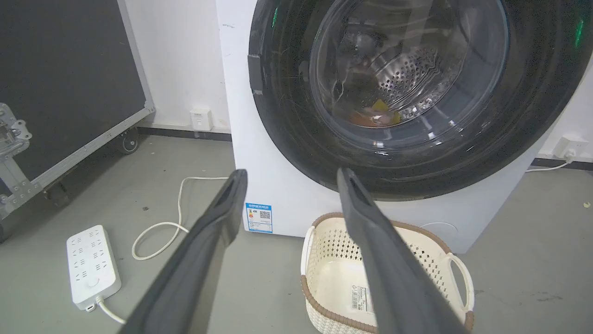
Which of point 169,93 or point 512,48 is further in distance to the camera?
point 169,93

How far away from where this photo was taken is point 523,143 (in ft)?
1.174

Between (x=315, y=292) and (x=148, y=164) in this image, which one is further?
(x=148, y=164)

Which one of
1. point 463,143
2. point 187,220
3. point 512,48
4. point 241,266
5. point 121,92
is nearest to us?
point 512,48

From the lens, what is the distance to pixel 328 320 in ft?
1.232

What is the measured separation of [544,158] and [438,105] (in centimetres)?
99.6

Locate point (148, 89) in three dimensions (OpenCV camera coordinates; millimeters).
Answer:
(-699, -341, 1058)

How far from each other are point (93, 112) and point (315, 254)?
0.918 metres

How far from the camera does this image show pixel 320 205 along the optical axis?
0.563m

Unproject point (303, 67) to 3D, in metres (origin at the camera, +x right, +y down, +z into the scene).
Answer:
(0.014, -0.162, 0.390)

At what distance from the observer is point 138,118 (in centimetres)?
102.4

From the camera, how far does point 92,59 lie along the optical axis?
771 mm

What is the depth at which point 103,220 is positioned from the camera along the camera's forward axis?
73.1 cm

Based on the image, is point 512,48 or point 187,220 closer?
point 512,48

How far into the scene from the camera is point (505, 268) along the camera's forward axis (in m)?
0.596

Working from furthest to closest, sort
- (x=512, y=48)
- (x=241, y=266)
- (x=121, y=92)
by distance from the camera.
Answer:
(x=121, y=92), (x=241, y=266), (x=512, y=48)

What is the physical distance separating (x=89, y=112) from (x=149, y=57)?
1.200ft

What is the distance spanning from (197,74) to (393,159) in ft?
3.032

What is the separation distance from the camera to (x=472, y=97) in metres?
0.390

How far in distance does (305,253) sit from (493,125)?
398 millimetres

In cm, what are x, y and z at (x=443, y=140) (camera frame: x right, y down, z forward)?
(27.5, -3.9, 41.5)

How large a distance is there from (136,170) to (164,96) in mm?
381

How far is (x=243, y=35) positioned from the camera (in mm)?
370
